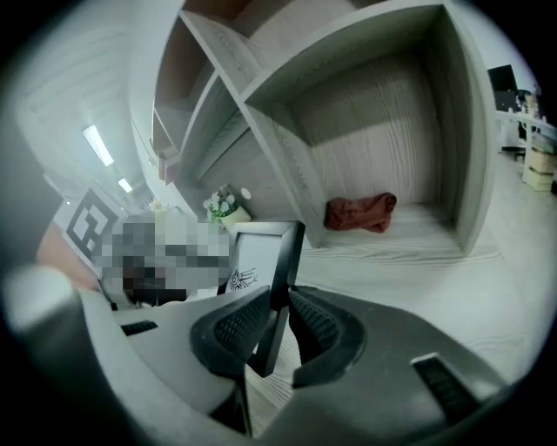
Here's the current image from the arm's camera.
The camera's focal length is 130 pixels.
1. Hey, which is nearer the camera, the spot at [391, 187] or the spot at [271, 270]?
spot at [271, 270]
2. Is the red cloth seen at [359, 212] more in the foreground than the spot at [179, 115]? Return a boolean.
true
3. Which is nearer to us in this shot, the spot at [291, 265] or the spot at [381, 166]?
spot at [291, 265]
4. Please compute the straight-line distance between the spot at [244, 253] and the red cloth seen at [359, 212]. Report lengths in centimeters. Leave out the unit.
21.8
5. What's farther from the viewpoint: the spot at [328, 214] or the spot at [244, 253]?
spot at [328, 214]
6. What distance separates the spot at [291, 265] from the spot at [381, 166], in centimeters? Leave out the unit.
25.0
